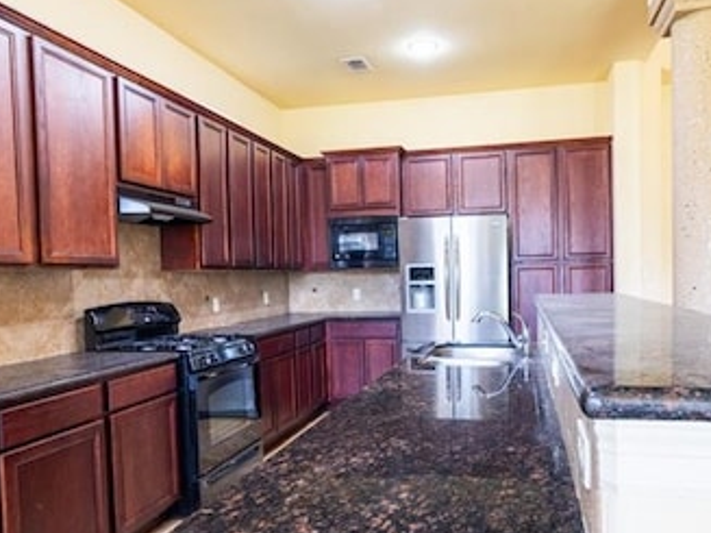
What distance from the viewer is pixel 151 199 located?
3.22 metres

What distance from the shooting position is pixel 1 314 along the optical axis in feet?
8.82

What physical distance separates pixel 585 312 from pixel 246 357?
7.57 ft

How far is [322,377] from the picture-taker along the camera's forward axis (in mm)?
4757

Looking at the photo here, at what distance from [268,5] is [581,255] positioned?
2964mm

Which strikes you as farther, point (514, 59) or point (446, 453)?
point (514, 59)

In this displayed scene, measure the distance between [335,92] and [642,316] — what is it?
172 inches

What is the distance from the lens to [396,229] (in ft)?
16.1

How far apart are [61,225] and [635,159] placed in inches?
154

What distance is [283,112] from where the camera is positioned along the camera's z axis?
18.7 feet

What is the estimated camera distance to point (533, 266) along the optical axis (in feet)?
15.0

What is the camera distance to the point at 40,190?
254cm

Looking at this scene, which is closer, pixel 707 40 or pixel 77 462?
pixel 77 462

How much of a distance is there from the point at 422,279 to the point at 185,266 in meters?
1.97

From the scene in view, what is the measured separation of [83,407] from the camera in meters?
2.32

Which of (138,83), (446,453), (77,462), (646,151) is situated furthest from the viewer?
(646,151)

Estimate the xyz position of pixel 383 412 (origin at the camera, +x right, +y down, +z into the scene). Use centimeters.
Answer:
(8, 40, 147)

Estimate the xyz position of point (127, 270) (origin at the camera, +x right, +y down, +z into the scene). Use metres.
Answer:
(-1.33, 0.04, 3.49)

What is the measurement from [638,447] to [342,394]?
4418 millimetres

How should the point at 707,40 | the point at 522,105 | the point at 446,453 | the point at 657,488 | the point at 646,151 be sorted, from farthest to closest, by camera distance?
the point at 522,105 → the point at 646,151 → the point at 707,40 → the point at 446,453 → the point at 657,488

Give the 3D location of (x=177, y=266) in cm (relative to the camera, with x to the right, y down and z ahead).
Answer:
(-111, 2, 371)

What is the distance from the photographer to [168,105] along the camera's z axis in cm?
340

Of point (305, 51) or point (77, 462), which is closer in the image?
point (77, 462)
